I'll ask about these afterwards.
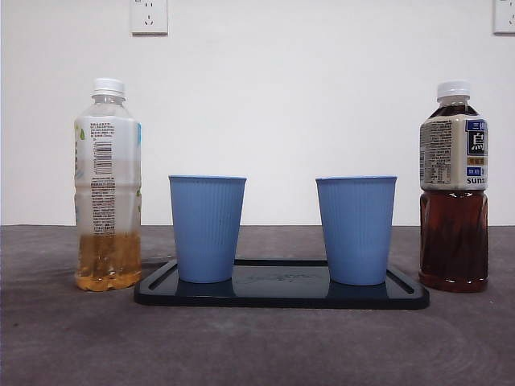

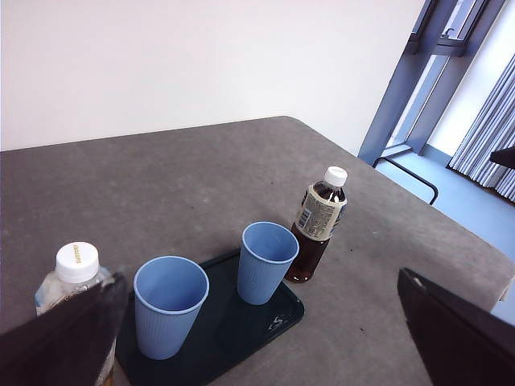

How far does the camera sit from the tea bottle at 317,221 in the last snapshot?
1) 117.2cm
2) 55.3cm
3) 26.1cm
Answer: 2
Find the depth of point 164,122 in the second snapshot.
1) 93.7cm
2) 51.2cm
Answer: 1
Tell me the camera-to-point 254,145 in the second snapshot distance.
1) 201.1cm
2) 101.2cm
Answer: 2
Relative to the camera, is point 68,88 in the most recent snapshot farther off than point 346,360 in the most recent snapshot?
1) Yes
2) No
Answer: 1
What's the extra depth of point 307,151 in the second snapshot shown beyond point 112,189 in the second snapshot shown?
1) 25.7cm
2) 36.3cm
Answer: 2
